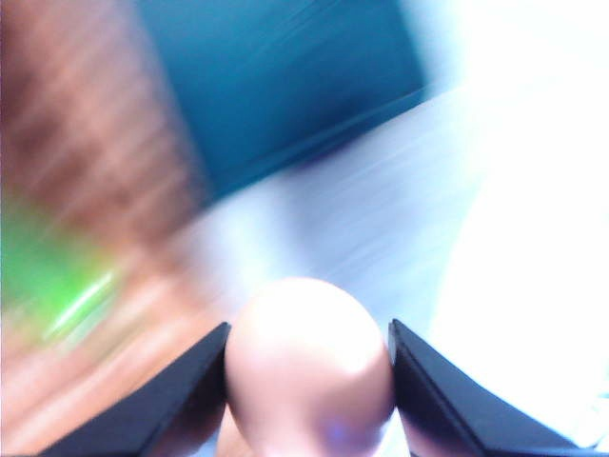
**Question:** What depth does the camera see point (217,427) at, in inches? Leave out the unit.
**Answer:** 4.2

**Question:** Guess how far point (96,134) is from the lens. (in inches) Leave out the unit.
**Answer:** 8.7

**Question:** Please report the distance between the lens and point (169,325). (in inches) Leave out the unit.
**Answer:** 9.2

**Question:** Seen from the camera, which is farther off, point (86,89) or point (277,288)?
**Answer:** point (86,89)

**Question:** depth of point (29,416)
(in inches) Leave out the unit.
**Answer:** 7.7

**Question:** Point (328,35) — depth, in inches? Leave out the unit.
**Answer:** 12.0

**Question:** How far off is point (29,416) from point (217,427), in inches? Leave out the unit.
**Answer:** 5.7

